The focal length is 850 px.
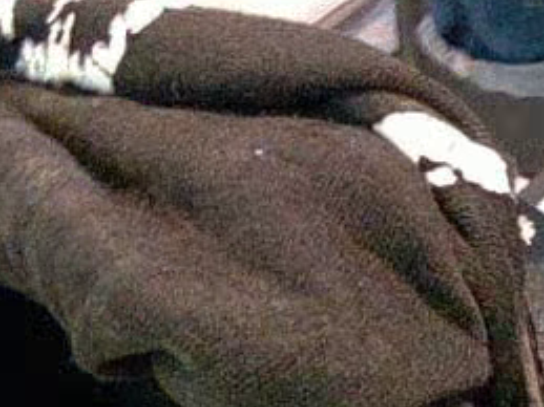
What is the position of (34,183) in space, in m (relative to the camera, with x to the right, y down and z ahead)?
(-0.023, -0.002, 0.087)

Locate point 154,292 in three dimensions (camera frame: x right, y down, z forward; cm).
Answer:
(-0.9, 0.7, 7.2)

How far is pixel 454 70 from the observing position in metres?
0.556

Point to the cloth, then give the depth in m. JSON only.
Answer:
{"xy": [217, 233], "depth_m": 0.076}

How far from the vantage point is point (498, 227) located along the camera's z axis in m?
0.076

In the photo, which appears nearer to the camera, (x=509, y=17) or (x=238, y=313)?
(x=238, y=313)

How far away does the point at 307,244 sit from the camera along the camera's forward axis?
72mm

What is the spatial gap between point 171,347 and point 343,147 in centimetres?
2.4

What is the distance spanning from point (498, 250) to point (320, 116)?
0.082ft

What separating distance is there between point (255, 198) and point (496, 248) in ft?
0.072

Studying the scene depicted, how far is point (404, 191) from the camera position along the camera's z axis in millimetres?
74

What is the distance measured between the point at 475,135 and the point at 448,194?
16 millimetres

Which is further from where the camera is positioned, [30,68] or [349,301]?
[30,68]

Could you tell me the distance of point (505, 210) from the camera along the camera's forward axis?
0.078m

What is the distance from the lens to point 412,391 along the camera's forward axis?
0.223 ft

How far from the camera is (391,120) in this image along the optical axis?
8.4 centimetres

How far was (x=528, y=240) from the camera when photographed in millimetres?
87
